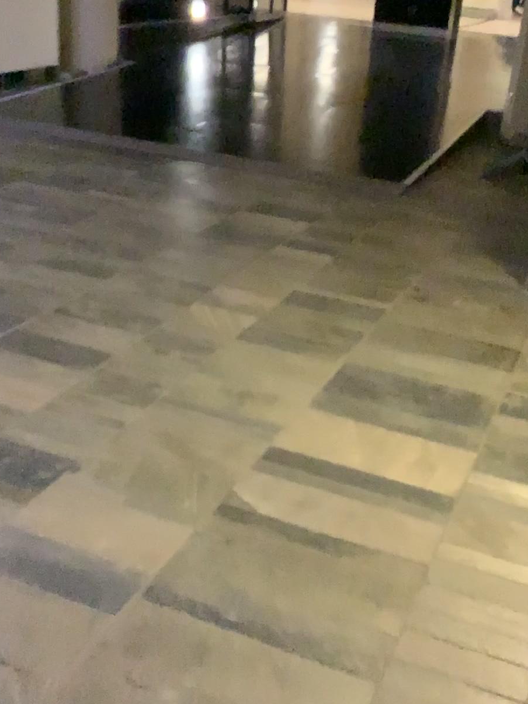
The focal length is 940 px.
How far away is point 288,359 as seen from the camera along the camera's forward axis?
3597 mm

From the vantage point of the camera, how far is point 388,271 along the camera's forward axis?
4.63m

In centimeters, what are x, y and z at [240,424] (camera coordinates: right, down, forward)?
(-8, 24, 308)

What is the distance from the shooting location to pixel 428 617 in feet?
7.42

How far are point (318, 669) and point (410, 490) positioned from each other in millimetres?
843

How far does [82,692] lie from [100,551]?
490 mm

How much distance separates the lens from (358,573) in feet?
7.88

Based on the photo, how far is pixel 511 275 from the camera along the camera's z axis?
469 centimetres

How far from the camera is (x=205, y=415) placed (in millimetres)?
3115

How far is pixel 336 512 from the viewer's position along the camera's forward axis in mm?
2657

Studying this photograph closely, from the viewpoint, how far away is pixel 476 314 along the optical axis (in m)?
4.18

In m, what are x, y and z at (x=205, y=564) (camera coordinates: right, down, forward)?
(-0.15, 0.54, 2.38)

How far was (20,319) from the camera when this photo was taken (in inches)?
147

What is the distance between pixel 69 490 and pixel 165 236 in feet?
8.05

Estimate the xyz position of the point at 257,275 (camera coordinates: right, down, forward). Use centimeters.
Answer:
(-3, -36, 442)
